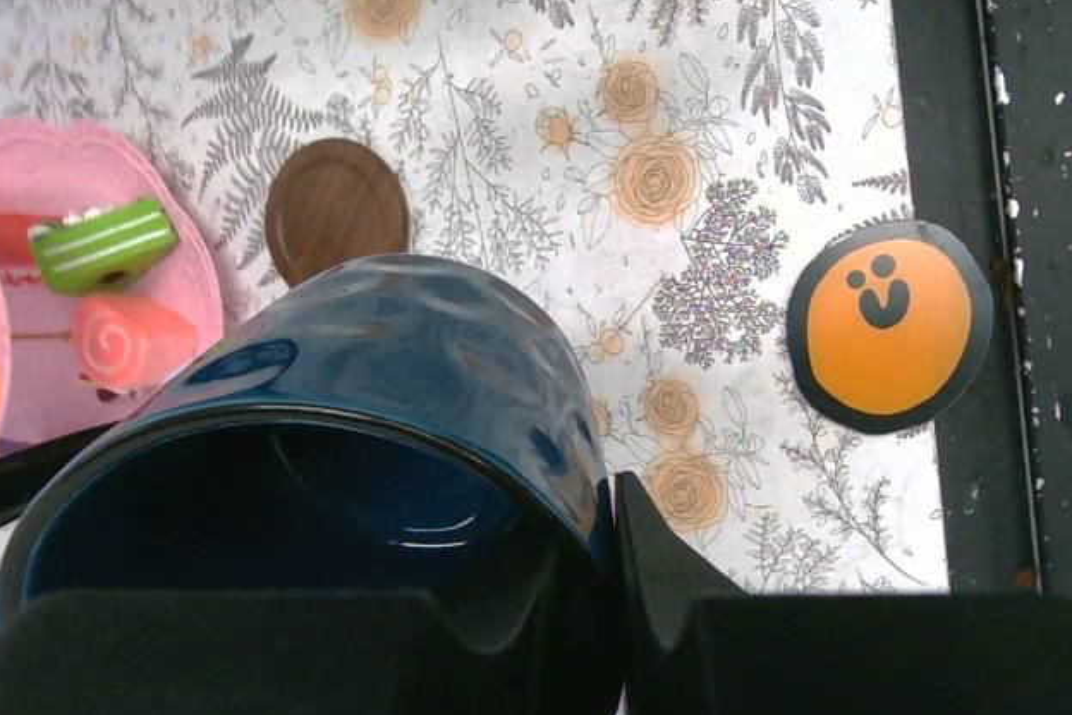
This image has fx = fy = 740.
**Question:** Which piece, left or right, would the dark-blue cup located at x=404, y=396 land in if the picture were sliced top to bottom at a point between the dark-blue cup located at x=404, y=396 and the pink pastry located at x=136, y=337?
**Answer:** Right.

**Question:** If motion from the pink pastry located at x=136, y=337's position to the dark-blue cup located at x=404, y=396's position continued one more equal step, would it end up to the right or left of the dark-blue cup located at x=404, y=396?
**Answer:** Right.

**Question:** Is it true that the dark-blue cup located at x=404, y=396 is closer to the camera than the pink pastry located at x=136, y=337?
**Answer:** Yes.

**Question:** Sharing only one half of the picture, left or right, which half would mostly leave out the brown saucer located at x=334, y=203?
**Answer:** Right.

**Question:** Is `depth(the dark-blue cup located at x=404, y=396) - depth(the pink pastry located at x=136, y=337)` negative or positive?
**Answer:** Negative.

